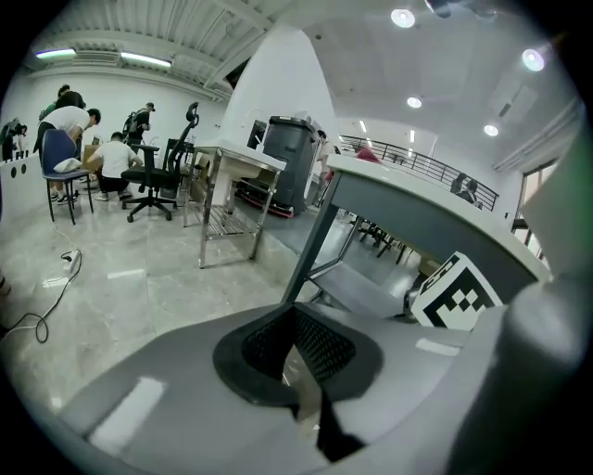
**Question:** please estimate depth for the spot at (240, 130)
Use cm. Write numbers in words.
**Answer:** one hundred fourteen centimetres

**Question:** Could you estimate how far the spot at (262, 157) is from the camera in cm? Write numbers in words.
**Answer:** seventy-four centimetres

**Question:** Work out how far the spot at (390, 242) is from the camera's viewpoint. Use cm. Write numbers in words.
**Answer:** one hundred thirty-four centimetres

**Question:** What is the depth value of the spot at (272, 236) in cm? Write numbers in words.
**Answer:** ninety-nine centimetres

